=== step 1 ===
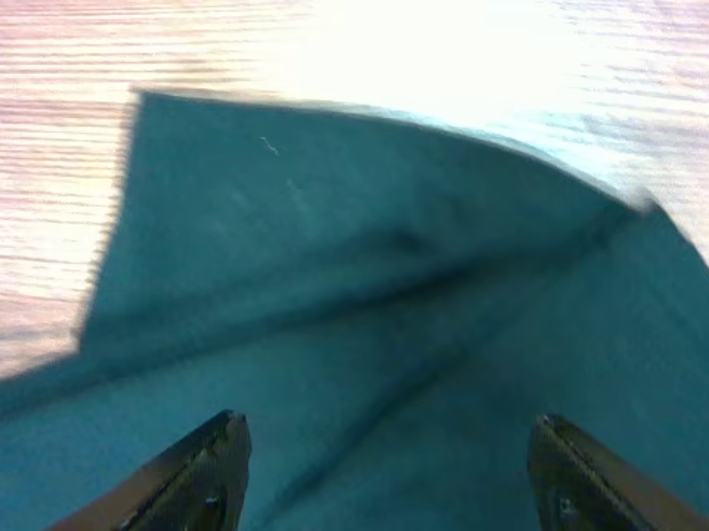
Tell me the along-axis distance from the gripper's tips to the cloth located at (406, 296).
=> Approximately 0.102 meters.
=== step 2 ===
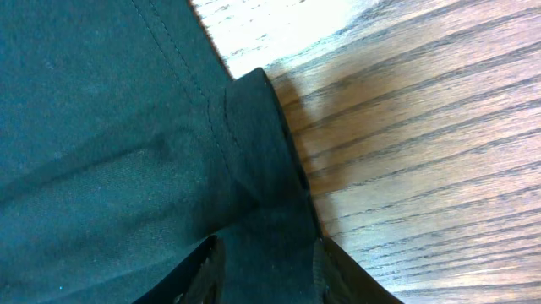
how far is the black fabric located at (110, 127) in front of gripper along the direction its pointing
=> Approximately 0.041 meters.
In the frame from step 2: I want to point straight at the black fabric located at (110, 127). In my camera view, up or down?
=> Up.
